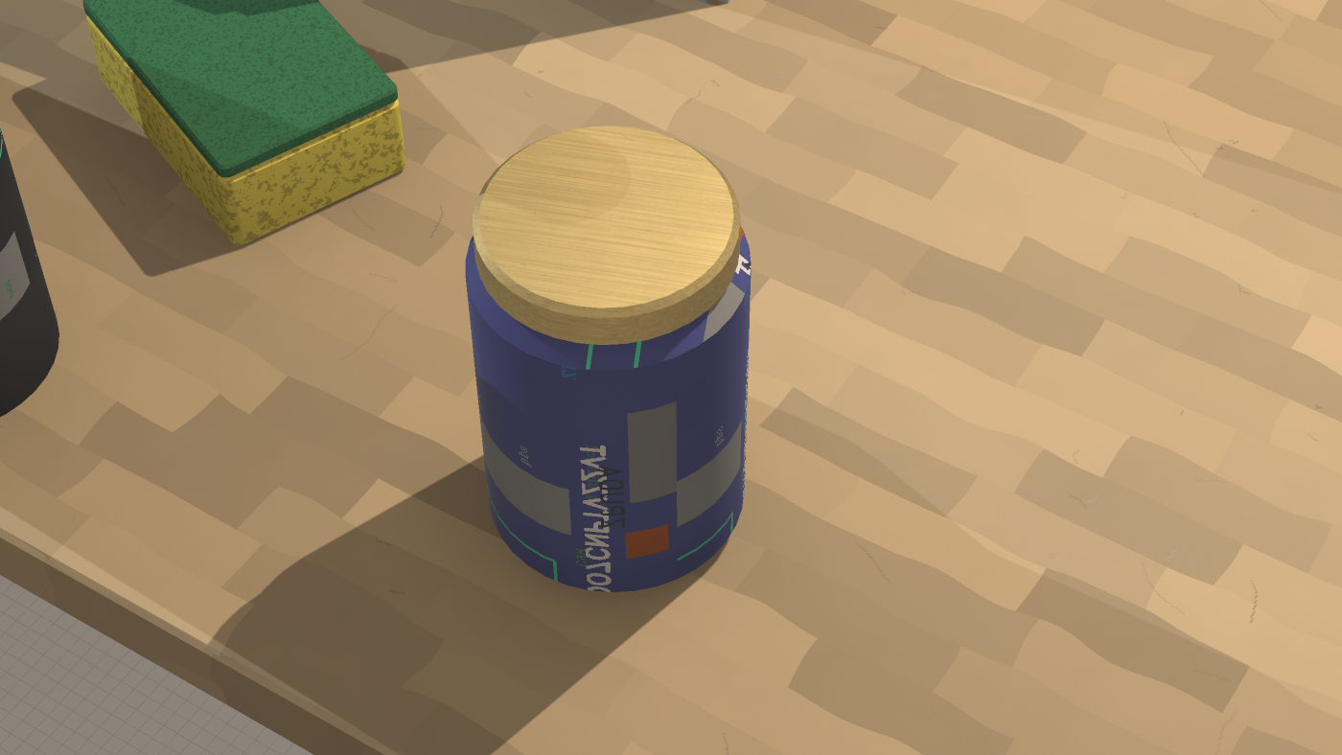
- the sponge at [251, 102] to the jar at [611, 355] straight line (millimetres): 237
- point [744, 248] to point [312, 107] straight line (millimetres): 214
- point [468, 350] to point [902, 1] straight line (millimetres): 240
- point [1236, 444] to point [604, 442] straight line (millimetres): 229
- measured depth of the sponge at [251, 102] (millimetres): 849
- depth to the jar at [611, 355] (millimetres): 673
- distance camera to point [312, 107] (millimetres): 847
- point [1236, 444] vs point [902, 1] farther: point [902, 1]
